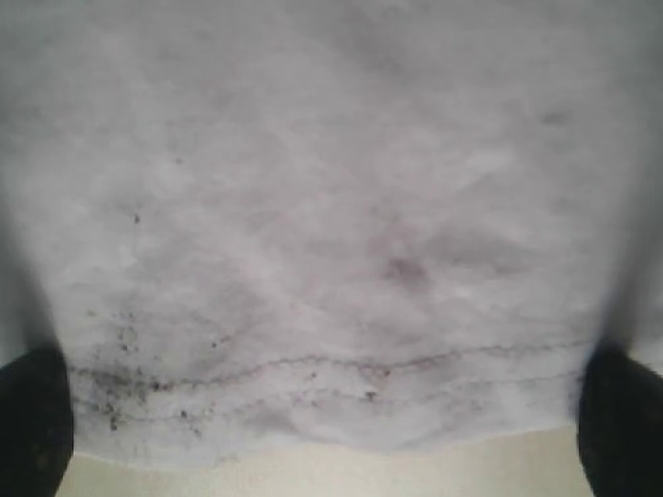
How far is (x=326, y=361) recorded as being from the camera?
12.2 centimetres

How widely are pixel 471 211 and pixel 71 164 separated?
0.07m

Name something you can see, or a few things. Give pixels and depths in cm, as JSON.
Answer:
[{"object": "speckled hem", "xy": [327, 375], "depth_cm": 12.3}]

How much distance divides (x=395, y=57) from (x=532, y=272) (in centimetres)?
4.5

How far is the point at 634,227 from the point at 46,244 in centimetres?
10.0

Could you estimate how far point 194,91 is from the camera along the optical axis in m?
0.10

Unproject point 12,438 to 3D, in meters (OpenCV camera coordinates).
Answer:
(-0.048, 0.029, 0.099)

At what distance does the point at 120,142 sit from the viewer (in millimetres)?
104

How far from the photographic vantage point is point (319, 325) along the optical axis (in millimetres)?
119

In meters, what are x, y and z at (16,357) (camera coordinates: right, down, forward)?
(-0.058, 0.020, 0.121)

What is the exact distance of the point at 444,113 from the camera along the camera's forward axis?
4.02 inches

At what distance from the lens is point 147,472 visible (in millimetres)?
136

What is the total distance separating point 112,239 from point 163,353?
24 millimetres

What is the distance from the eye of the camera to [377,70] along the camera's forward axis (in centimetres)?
9.9

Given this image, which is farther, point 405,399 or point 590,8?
point 405,399

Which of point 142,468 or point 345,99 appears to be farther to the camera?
point 142,468

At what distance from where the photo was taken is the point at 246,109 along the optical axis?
0.333ft
